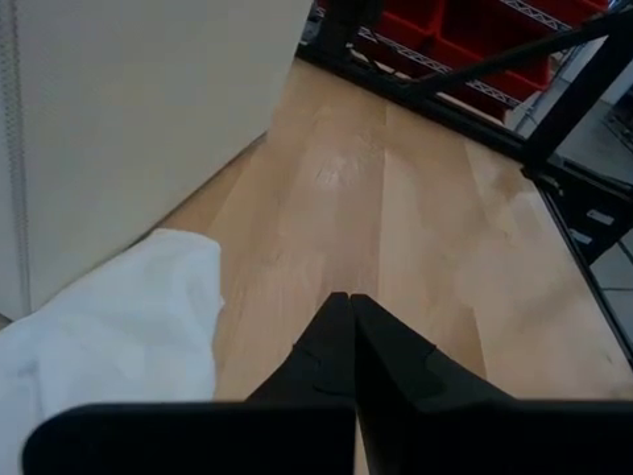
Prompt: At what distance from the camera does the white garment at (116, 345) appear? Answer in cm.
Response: Its depth is about 18.5 cm.

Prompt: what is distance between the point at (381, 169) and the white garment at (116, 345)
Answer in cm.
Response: 33.9 cm

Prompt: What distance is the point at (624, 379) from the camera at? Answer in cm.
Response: 35.4 cm, roughly.

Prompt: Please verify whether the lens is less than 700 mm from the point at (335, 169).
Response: yes

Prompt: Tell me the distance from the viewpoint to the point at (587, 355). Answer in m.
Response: Estimated at 0.357 m.

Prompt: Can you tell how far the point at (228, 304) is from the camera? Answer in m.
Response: The point at (228, 304) sits about 0.251 m away.

